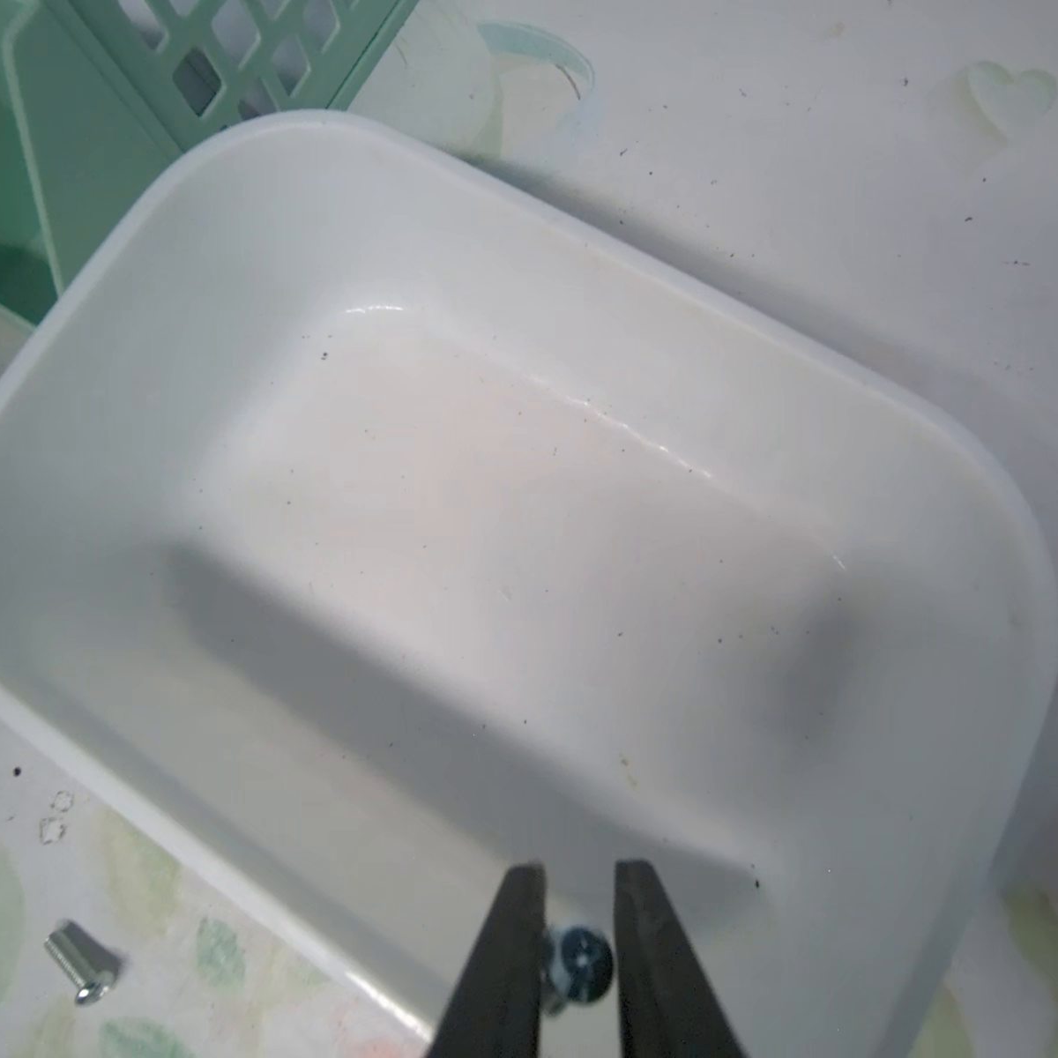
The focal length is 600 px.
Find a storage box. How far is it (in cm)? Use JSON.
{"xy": [73, 475], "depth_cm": 16.8}
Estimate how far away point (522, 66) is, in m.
0.249
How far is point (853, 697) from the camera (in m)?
0.189
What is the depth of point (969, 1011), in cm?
17.2
